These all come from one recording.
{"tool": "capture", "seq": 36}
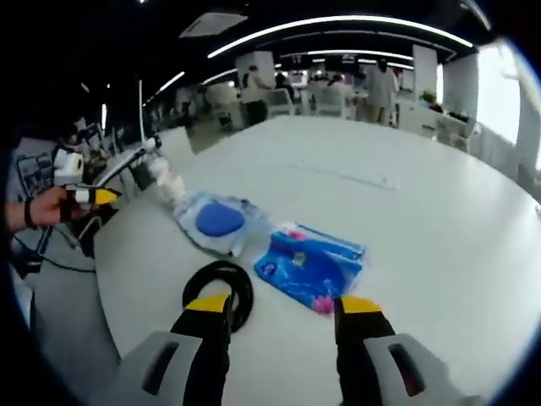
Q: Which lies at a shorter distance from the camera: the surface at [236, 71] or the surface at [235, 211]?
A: the surface at [235, 211]
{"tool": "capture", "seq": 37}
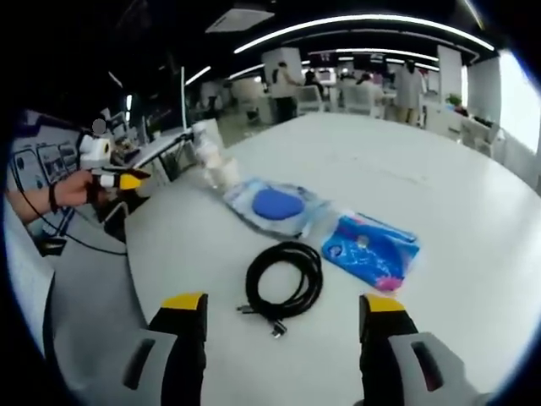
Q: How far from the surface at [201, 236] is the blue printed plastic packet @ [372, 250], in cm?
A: about 29.8 cm
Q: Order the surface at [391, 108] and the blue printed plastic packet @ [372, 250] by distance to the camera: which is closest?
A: the blue printed plastic packet @ [372, 250]
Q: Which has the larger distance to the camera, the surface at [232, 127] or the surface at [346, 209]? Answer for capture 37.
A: the surface at [232, 127]
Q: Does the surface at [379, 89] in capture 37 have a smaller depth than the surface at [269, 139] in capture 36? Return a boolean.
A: false
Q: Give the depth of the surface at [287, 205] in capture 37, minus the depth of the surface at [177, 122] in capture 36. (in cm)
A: -332.1 cm
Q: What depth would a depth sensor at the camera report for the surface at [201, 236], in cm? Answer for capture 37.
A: about 32.2 cm
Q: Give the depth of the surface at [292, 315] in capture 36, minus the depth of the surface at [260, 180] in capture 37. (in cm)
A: -22.5 cm
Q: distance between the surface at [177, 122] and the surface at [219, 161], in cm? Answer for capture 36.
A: about 442.3 cm
